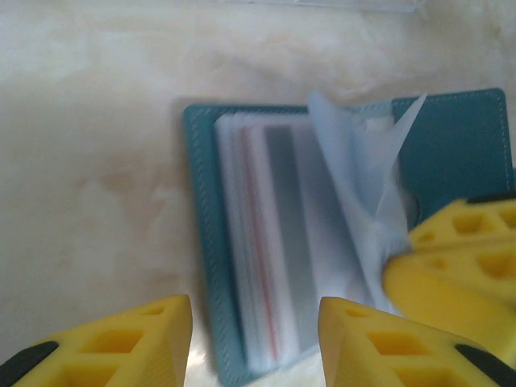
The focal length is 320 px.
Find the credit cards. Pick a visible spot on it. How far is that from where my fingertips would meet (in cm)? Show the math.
Where the fingertips would meet: at (255, 311), depth: about 9.4 cm
Credit cards: at (270, 243), depth: about 11.8 cm
Ahead = object depth - fingertip depth = 11.8 - 9.4 = 2.4 cm
Right of the fingertips: about 0.6 cm
Down from the fingertips: about -1.7 cm
Straight-line distance = sqrt(ahead^2 + right^2 + down^2) = sqrt(2.4^2 + 0.6^2 + (-1.7)^2) = 3.0 cm
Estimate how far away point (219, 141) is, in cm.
11.4
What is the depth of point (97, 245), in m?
0.101
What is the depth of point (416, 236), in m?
0.104
